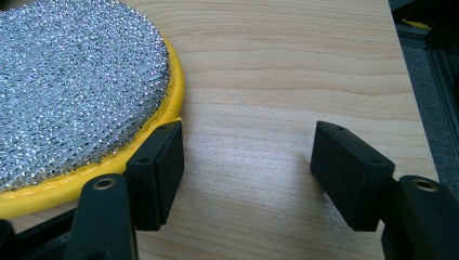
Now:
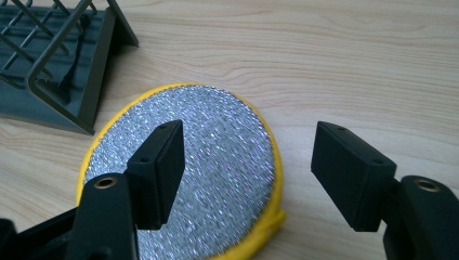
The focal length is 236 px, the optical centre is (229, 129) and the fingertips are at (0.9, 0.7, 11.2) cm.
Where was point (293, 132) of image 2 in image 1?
[201, 56]
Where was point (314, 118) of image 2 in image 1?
[226, 42]
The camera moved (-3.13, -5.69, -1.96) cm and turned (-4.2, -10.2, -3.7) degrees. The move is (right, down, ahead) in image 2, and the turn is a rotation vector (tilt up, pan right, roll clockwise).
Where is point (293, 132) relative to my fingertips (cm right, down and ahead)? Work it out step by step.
In image 1: (201, 56)
Lens distortion: small
With the camera's turn undone = (201, 56) rotated by (4.2, 10.2, 3.7) degrees = (248, 36)
Shift in y = 36 - 132 = -96 px
Pixels from centre = 36 - 129 = -93 px
Depth = (focal length * move down - pixels from centre * move ahead) / shift = (236 * (-5.69) - (-93) * (-1.96)) / (-96) = (-1342.84 - 182.28) / (-96) = -1525.12 / (-96) = 15.9 cm
Right of the camera = (x - centre x) * depth / focal length = (293 - 229) * 15.9 / 236 = 4.3 cm
Down from the camera = (y - centre y) * depth / focal length = (132 - 129) * 15.9 / 236 = 0.2 cm
From the fingertips = (right, down, depth) - fingertips = (4.3, 0.2, 15.9) - (0.9, 0.7, 11.2) = (3.4, -0.5, 4.7) cm
Between the fingers? no
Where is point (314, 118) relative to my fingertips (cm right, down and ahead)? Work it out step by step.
In image 1: (226, 42)
Lens distortion: small
With the camera's turn undone = (226, 42) rotated by (4.2, 10.2, 3.7) degrees = (275, 22)
Shift in y = 22 - 118 = -96 px
Pixels from centre = 22 - 129 = -107 px
Depth = (focal length * move down - pixels from centre * move ahead) / shift = (236 * (-5.69) - (-107) * (-1.96)) / (-96) = (-1342.84 - 209.72) / (-96) = -1552.56 / (-96) = 16.2 cm
Right of the camera = (x - centre x) * depth / focal length = (314 - 229) * 16.2 / 236 = 5.8 cm
Down from the camera = (y - centre y) * depth / focal length = (118 - 129) * 16.2 / 236 = -0.8 cm
From the fingertips = (right, down, depth) - fingertips = (5.8, -0.8, 16.2) - (0.9, 0.7, 11.2) = (4.9, -1.5, 5.0) cm
Between the fingers? no
